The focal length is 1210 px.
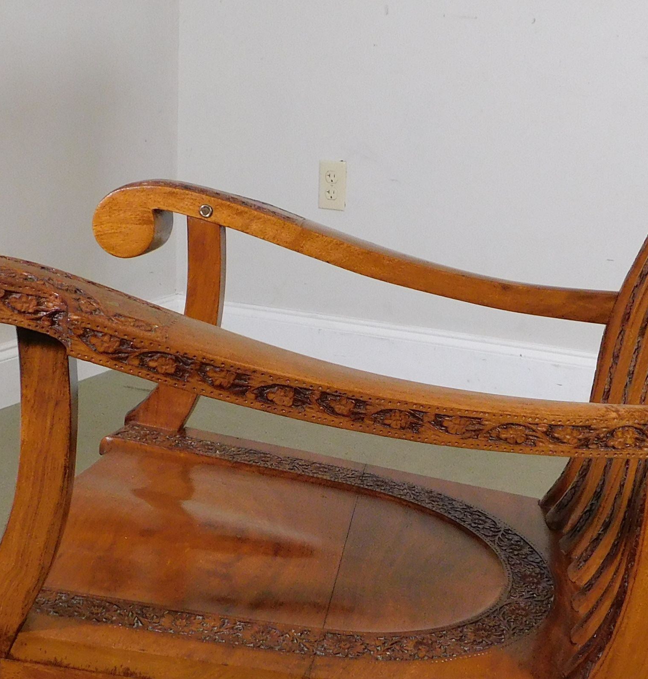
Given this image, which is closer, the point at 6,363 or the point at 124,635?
the point at 124,635

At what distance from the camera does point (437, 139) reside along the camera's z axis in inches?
102

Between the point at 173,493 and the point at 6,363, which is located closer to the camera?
the point at 173,493

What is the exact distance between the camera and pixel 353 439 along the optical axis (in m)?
2.36

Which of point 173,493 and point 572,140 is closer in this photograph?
point 173,493

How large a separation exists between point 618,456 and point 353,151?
77.7 inches

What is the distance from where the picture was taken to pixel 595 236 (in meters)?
2.50

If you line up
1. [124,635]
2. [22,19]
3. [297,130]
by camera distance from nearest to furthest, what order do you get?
[124,635] → [22,19] → [297,130]

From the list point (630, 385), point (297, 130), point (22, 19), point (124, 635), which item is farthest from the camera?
point (297, 130)

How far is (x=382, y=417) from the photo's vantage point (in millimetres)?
740

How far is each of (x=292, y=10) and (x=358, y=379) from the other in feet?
6.72

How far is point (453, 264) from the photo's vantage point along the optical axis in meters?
2.60

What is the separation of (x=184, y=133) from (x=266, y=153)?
0.21 meters

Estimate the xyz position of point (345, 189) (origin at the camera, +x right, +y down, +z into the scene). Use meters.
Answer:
(0.05, -0.33, 2.68)

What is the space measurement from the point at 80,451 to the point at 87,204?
628 mm

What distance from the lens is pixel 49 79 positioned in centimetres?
240

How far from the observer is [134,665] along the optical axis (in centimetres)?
81

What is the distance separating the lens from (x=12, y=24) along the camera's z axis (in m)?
2.27

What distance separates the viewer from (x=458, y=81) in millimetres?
2549

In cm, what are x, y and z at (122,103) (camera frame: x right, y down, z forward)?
(-42, -49, 262)

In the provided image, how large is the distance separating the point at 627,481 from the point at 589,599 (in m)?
0.11

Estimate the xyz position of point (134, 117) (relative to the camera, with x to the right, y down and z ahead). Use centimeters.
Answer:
(-40, -47, 266)

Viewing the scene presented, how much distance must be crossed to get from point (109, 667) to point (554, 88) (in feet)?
6.31
